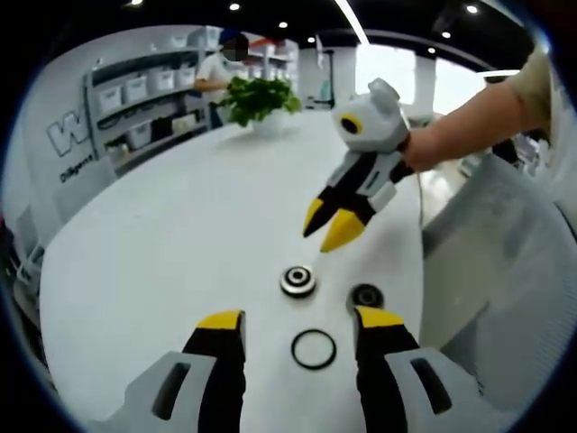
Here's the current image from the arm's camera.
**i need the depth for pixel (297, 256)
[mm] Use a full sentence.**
The estimated depth of pixel (297, 256) from the camera is 263mm.

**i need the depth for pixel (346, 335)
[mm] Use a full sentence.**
The estimated depth of pixel (346, 335) from the camera is 173mm.

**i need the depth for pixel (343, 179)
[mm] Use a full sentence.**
The estimated depth of pixel (343, 179) from the camera is 224mm.

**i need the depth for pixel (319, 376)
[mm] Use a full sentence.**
The estimated depth of pixel (319, 376) from the camera is 139mm.

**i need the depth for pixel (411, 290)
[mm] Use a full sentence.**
The estimated depth of pixel (411, 290) from the camera is 204mm.

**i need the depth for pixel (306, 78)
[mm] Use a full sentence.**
The estimated depth of pixel (306, 78) from the camera is 4109mm.

